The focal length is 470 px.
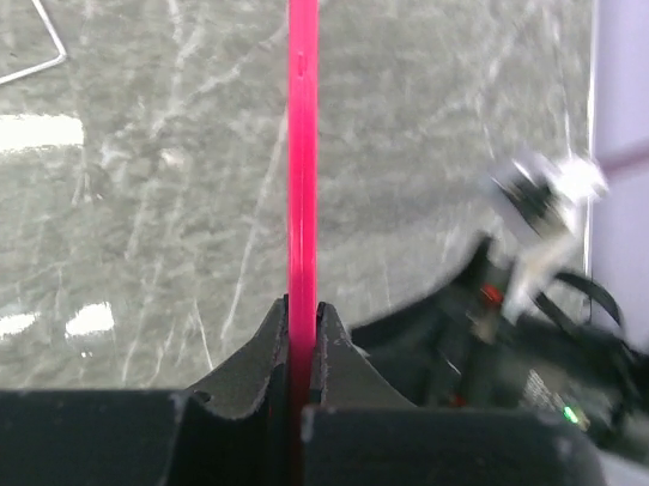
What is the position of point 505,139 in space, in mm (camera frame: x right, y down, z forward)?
(220, -125, 566)

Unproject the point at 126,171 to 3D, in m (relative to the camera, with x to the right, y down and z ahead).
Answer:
(-0.175, -0.063, 0.417)

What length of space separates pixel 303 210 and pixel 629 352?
0.20 m

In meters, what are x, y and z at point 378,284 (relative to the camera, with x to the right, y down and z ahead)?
(0.061, 0.047, 0.526)

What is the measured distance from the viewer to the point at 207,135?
0.44 m

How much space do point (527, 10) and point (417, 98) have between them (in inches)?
7.30

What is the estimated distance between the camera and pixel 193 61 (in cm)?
42.6

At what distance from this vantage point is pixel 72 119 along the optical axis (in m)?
0.40

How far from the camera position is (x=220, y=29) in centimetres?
43.1

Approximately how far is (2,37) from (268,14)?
0.720 ft

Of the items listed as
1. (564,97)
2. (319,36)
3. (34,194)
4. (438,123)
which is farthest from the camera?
(564,97)

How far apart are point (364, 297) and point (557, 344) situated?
12.03 inches

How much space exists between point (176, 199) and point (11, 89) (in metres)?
0.15

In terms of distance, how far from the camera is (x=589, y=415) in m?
0.21

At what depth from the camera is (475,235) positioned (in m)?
0.57

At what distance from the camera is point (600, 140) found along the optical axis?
629 millimetres

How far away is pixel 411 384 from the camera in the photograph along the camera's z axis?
0.24 meters

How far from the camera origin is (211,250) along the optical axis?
453mm

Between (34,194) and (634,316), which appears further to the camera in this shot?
(634,316)

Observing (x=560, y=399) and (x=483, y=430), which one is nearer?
(x=483, y=430)

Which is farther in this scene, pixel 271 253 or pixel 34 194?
pixel 271 253

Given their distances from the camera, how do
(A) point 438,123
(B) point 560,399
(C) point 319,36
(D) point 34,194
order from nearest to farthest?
(B) point 560,399
(D) point 34,194
(C) point 319,36
(A) point 438,123

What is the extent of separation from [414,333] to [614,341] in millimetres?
98
